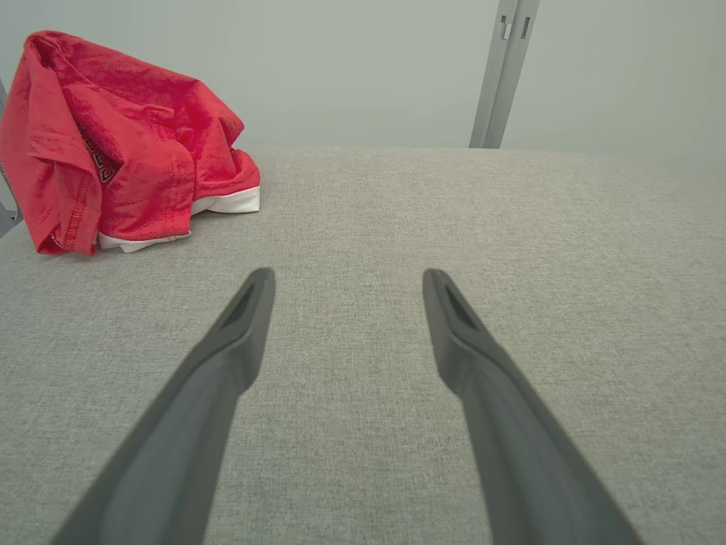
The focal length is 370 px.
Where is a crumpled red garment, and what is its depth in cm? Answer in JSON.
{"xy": [119, 144], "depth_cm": 24.8}
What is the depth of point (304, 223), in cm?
29.7
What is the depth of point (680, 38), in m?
0.628
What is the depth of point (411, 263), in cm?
26.0
